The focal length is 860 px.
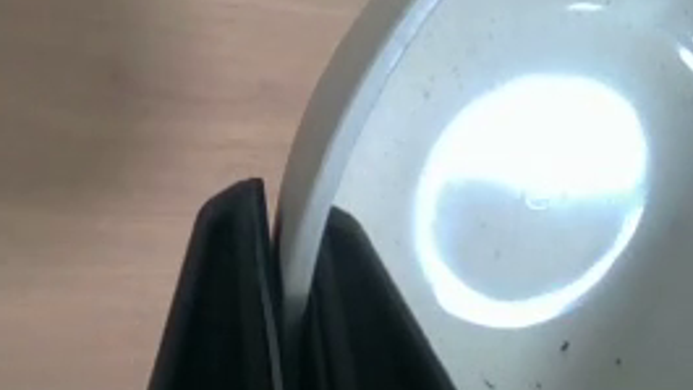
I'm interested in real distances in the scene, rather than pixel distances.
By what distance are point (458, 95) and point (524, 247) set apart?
3.6 centimetres

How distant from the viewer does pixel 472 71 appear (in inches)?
5.95

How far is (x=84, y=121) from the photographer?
0.275 m

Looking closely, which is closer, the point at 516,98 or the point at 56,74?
the point at 516,98

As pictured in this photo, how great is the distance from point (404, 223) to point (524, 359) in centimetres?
4.0

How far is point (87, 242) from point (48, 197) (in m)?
0.019

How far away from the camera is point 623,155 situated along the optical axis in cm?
17.3

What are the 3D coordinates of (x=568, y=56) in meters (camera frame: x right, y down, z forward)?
(0.038, -0.024, 0.159)

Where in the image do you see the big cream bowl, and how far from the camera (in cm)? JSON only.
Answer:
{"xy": [689, 304], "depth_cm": 18.0}

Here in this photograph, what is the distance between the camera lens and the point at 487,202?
0.166 meters

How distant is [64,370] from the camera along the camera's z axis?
0.249 m

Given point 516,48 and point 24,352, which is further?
point 24,352

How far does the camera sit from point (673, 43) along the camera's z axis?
165 mm

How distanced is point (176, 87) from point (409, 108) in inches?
6.57

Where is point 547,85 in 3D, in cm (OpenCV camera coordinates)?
(3.5, -1.9, 16.1)

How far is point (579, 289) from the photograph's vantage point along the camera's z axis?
17.8 cm

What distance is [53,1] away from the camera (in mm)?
281
